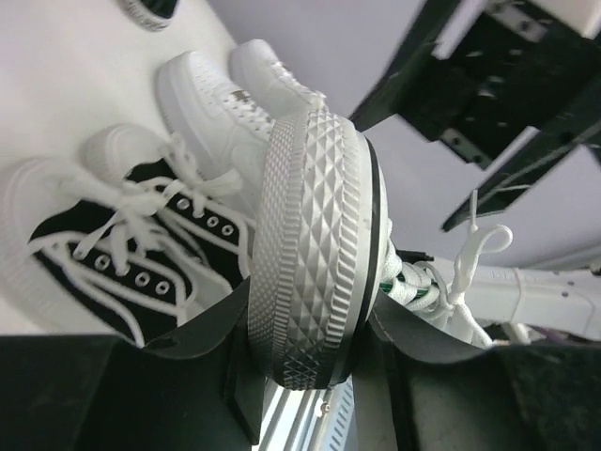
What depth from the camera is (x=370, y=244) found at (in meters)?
0.092

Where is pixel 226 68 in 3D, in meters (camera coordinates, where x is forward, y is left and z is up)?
(0.579, 0.125, 0.251)

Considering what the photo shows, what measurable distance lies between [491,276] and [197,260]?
1.067 feet

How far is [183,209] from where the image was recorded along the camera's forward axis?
317 millimetres

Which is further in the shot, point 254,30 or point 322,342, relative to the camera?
point 254,30

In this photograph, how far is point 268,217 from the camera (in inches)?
3.63

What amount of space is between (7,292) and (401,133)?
24.48 inches

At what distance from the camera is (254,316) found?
0.093 metres

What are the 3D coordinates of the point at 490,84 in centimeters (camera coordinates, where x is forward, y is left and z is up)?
(23.6, -12.0, 9.2)

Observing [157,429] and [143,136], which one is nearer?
[157,429]

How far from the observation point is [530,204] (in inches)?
26.06

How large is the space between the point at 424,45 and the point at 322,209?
186 millimetres

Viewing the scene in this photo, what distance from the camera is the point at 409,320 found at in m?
0.091

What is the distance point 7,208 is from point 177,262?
0.115 metres

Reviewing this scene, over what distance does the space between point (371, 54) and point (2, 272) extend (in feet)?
1.965

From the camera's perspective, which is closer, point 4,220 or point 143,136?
point 4,220

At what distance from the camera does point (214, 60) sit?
0.562 m

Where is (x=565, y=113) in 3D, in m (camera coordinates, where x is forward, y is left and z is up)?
(0.200, -0.144, 0.062)

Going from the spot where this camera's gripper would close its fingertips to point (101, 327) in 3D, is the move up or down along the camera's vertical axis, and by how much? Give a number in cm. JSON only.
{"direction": "down", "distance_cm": 5.3}

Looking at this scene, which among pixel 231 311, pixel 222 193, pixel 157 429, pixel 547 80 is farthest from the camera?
pixel 222 193

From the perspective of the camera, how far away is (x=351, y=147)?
0.098m

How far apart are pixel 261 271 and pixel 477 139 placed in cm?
22.4

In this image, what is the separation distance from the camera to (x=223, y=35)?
613 mm

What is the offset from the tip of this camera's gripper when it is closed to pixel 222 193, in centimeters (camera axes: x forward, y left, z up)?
(19.5, 7.9, 5.0)

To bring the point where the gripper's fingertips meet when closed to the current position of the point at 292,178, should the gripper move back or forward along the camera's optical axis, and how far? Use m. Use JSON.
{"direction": "back", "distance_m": 0.058}

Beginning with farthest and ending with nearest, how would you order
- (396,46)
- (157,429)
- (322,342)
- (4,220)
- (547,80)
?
(396,46), (4,220), (547,80), (322,342), (157,429)

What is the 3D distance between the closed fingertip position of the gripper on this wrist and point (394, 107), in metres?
0.168
